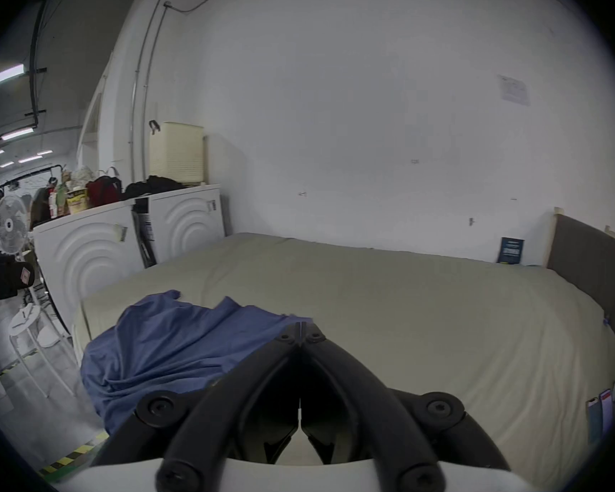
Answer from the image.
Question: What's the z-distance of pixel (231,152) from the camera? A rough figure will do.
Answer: I'd say 53 in.

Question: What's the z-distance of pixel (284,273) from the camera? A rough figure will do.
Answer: I'd say 30 in.

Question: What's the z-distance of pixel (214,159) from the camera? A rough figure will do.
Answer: I'd say 56 in.

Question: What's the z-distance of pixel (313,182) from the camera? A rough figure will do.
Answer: I'd say 46 in.

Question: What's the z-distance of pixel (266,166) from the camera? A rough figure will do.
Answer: I'd say 50 in.

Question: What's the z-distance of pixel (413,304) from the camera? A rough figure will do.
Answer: I'd say 21 in.

